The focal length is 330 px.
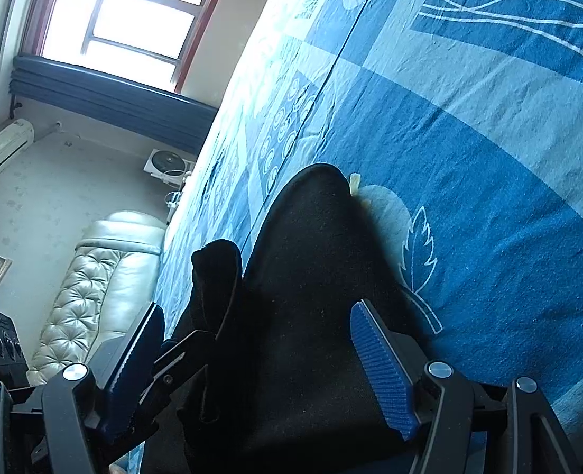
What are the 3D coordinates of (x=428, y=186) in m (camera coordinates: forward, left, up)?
(0.140, -0.064, 0.023)

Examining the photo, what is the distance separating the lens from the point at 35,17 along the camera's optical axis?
6.371 ft

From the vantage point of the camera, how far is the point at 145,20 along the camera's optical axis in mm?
2433

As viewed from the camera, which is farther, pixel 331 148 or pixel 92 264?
pixel 92 264

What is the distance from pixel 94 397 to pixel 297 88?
39.8 cm

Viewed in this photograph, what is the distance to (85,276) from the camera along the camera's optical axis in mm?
1557

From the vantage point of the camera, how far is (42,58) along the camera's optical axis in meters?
2.18

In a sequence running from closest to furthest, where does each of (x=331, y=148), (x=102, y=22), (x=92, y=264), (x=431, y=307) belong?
(x=431, y=307) → (x=331, y=148) → (x=92, y=264) → (x=102, y=22)

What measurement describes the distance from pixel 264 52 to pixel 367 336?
84.2cm

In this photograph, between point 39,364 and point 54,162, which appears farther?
point 54,162

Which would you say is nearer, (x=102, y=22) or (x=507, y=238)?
(x=507, y=238)

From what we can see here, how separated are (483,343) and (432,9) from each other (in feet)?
0.62

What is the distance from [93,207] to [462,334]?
2726 mm

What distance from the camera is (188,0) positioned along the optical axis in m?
2.40

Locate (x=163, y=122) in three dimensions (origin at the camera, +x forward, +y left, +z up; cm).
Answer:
(284.6, 123.6, 111.4)

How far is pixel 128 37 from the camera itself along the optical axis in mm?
2499

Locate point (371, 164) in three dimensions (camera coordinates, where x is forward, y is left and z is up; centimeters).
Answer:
(18.9, -4.9, 4.3)

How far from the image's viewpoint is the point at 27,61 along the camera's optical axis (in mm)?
2082

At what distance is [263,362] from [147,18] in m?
3.46

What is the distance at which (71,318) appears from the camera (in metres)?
1.33

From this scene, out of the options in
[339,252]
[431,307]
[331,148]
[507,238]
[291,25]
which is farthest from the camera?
[291,25]

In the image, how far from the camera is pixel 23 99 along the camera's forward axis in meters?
2.39

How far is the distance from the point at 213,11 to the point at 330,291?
3210mm
